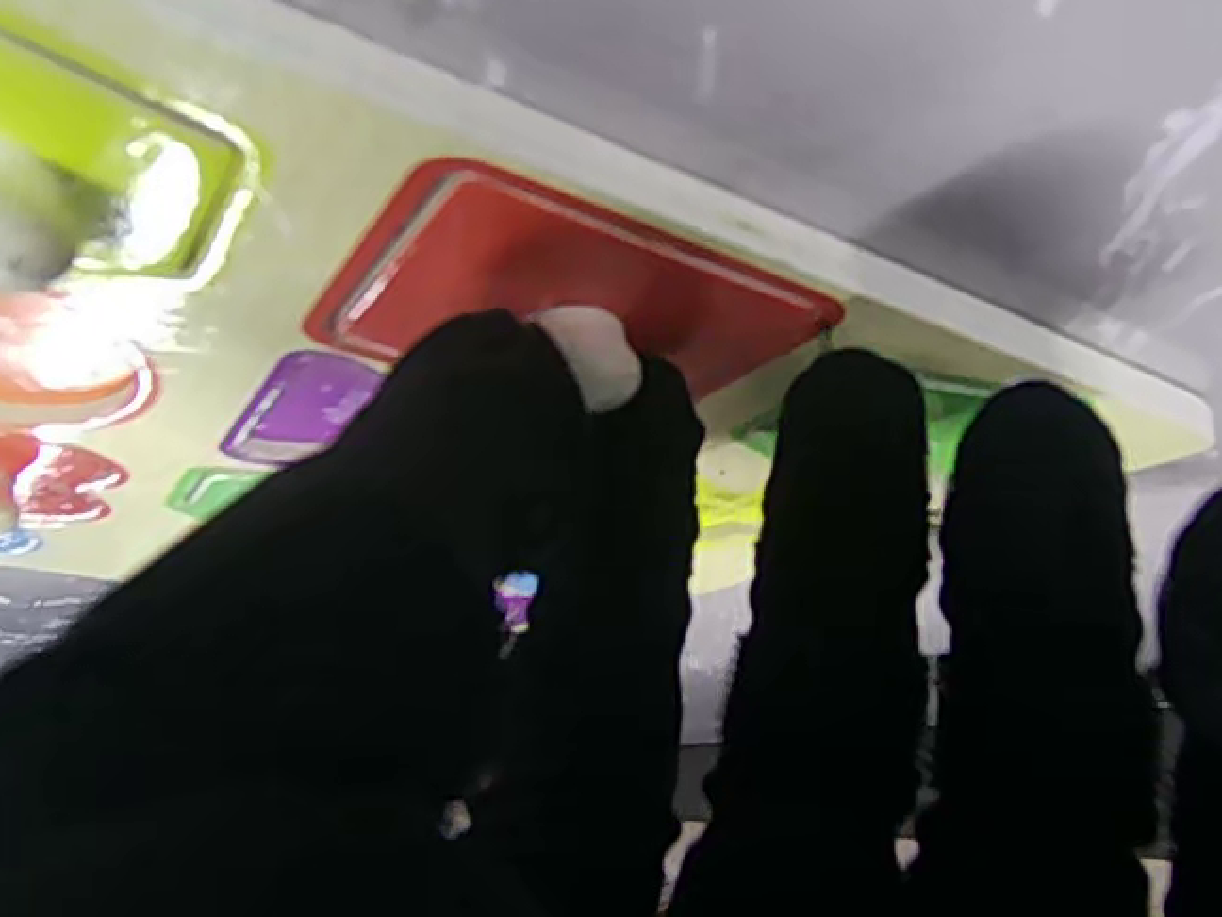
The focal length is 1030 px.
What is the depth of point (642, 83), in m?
0.089
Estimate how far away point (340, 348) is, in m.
0.130
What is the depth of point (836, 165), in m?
0.099
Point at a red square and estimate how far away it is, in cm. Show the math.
Position in the image: (485, 240)
Edge pixels: (354, 251), (841, 309)
Size in pixels = √((841 - 354)² + (309 - 251)²) = 490 px
Real size ≈ 5.3 cm
Distance from the camera = focal length × real size / size in pixels = 1030 × 5.3 / 490 = 11.1 cm
